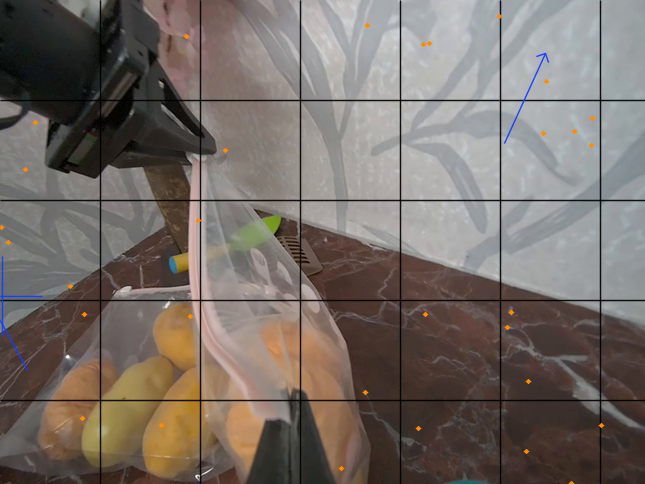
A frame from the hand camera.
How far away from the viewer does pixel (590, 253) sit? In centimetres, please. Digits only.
33.6
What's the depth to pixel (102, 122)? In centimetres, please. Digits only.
15.6
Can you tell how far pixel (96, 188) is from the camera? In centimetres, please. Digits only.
51.4
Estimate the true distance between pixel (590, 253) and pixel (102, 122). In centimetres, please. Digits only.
45.7
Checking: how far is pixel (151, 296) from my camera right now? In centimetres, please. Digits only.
38.9
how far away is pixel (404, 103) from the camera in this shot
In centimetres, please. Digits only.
35.8
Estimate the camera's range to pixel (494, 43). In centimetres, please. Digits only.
28.9
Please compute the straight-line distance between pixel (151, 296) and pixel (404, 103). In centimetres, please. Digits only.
42.0
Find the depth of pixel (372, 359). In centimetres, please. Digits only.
30.9
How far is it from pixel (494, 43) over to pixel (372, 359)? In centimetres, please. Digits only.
31.0
